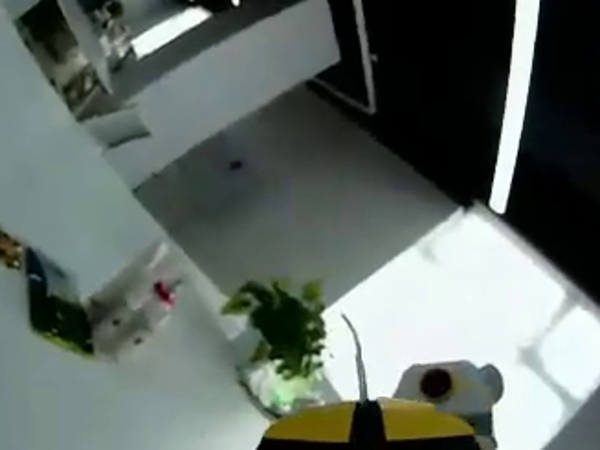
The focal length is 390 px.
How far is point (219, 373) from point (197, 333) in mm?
134

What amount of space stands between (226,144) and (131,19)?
3.35 metres

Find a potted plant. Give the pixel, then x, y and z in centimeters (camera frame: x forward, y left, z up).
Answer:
(279, 329), at (121.6, 7.0, -33.1)

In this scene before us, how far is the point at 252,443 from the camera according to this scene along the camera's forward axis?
0.77 metres

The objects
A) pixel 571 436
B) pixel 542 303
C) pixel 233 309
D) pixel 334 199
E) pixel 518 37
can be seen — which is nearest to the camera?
pixel 233 309

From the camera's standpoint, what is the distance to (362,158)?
11.545 ft

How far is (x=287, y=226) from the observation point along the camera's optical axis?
3.26 meters

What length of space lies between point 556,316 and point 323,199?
2119mm

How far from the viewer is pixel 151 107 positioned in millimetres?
2735

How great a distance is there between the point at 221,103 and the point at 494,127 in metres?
2.20

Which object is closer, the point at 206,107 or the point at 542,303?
the point at 542,303

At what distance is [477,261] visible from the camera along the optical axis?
2.73m

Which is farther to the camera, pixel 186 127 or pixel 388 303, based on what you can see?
pixel 186 127

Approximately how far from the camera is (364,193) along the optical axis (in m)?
3.28

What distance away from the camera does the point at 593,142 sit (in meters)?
1.94

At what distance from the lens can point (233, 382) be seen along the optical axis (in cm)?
99.9

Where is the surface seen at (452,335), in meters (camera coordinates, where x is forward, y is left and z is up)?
(2.474, -1.032, -0.771)

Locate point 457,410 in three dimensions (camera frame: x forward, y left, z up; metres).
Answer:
(0.218, -0.098, -0.122)
